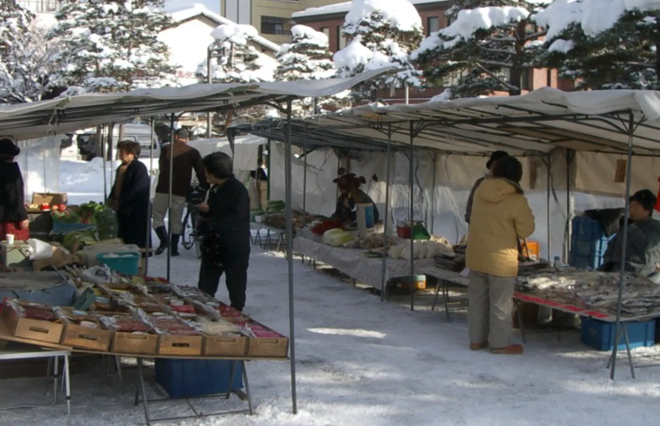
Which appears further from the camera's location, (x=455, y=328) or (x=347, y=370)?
(x=455, y=328)

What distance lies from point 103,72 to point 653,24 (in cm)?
2009

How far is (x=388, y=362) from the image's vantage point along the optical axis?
639 centimetres

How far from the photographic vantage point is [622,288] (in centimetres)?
627

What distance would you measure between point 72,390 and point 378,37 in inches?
912

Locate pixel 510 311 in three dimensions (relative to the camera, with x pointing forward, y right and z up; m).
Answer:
(6.53, 1.46, -0.79)

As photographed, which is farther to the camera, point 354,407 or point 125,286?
point 125,286

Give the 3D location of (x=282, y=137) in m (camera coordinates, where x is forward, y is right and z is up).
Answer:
(12.68, -0.74, 1.18)

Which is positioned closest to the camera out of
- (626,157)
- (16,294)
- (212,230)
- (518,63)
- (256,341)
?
(256,341)

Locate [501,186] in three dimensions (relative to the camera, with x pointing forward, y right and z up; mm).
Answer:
(6377, 1356, 206)

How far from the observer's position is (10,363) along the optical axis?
568cm

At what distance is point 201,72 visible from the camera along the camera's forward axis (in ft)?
107

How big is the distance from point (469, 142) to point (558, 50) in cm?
394

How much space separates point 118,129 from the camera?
90.8 ft

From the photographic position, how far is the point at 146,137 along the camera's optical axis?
33902 millimetres

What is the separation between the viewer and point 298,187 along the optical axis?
16.1 meters

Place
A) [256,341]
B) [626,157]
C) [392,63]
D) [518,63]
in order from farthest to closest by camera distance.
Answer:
1. [392,63]
2. [518,63]
3. [626,157]
4. [256,341]

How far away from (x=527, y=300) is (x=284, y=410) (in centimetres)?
255

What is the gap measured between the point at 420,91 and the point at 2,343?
22.9 m

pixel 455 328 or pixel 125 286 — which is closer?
pixel 125 286

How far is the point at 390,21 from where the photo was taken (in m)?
27.0

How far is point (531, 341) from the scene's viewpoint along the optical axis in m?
7.17

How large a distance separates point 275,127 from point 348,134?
4.52 feet
